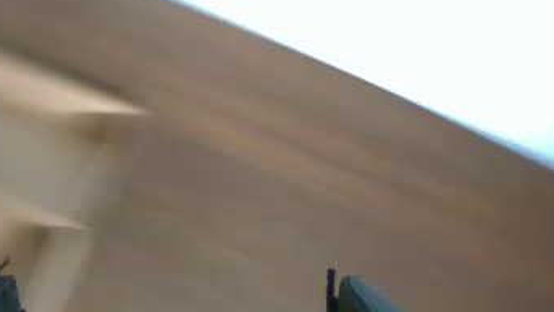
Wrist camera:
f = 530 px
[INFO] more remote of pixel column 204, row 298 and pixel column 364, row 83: Pixel column 364, row 83.
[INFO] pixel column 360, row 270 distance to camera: 54.2 cm.
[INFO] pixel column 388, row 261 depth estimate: 55.4 cm.
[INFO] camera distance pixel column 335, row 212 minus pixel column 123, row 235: 7.6 cm.
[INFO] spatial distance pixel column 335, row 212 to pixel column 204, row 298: 15.9 cm.
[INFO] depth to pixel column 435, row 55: 55.7 cm.
